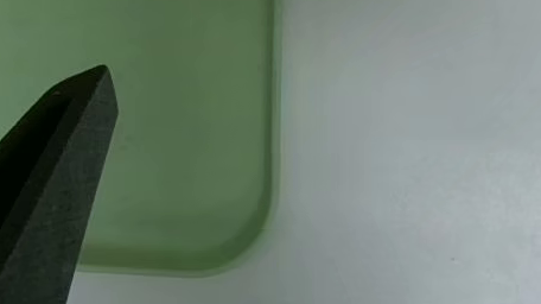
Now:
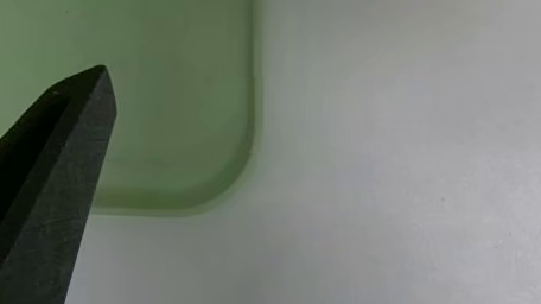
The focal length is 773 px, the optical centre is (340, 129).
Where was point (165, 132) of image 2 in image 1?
[185, 192]
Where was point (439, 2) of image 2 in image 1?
[450, 70]
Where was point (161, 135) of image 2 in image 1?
[182, 196]
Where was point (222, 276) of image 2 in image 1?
out of view
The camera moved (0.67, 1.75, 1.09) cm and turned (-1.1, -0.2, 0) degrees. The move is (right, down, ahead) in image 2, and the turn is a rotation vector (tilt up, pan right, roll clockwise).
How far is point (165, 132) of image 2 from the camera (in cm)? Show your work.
Match in image 1: (185, 192)
Lens distortion: small
With the camera's turn undone = (185, 192) rotated by (1.1, 0.2, 0) degrees = (188, 177)
Shift in y = 177 - 132 = 45 px
Pixels from centre = 177 - 129 = 48 px
Depth = (focal length · move down - pixels from centre · move ahead) / shift = (773 · 1.75 - 48 · 1.09) / 45 = (1352.75 - 52.32) / 45 = 1300.43 / 45 = 28.9 cm
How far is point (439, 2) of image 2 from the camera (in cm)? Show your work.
Match in image 1: (450, 70)
Lens distortion: small
With the camera's turn undone = (450, 70) rotated by (1.1, 0.2, 0) degrees = (453, 55)
Shift in y = 55 - 2 = 53 px
Pixels from centre = 55 - 129 = -74 px
Depth = (focal length · move down - pixels from centre · move ahead) / shift = (773 · 1.75 - (-74) · 1.09) / 53 = (1352.75 - (-80.66)) / 53 = 1433.41 / 53 = 27.0 cm
